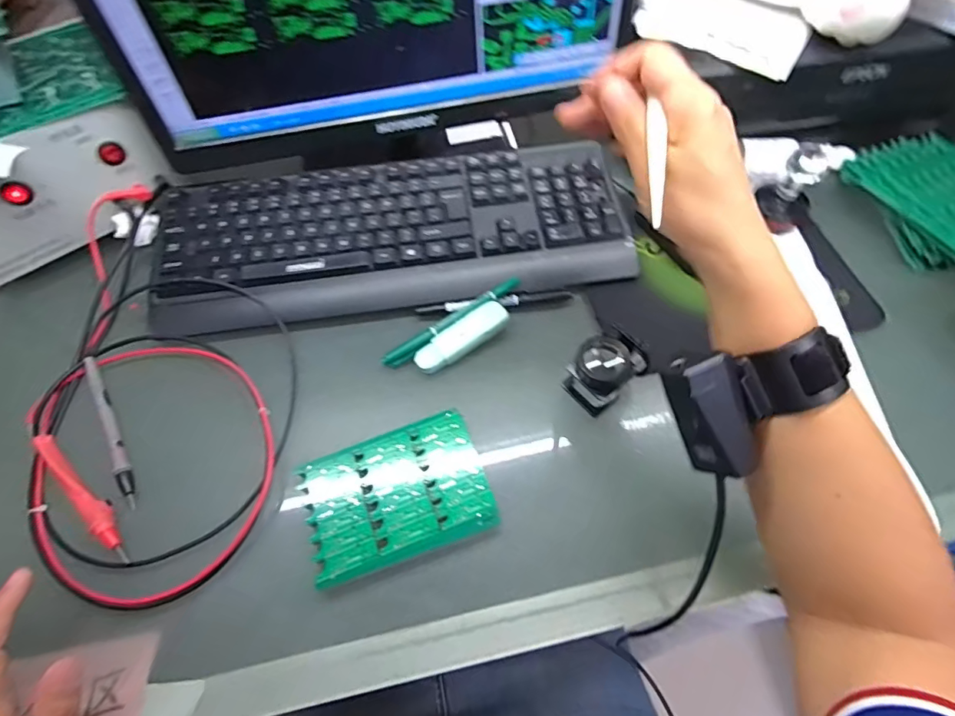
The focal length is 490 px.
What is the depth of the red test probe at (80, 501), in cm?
35.2
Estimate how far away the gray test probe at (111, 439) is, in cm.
38.5
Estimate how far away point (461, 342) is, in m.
0.41
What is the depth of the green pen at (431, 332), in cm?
43.2
